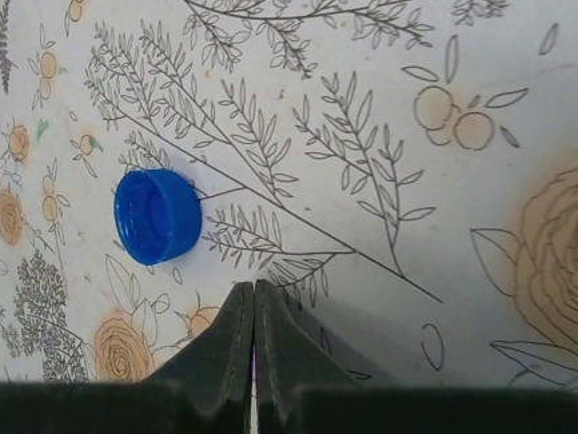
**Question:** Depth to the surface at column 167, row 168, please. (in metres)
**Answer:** The surface at column 167, row 168 lies at roughly 0.175 metres from the camera.

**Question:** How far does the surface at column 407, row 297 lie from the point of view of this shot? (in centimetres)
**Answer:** From the lens, the surface at column 407, row 297 is about 12.6 centimetres away.

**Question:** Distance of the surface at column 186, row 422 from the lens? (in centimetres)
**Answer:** The estimated depth of the surface at column 186, row 422 from the camera is 3.7 centimetres.

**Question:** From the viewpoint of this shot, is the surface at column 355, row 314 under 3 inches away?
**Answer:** No.

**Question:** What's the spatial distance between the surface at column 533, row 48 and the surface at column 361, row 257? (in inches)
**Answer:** Between the surface at column 533, row 48 and the surface at column 361, row 257, the distance is 2.3 inches.

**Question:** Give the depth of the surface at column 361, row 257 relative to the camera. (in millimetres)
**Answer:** From the lens, the surface at column 361, row 257 is about 133 millimetres away.

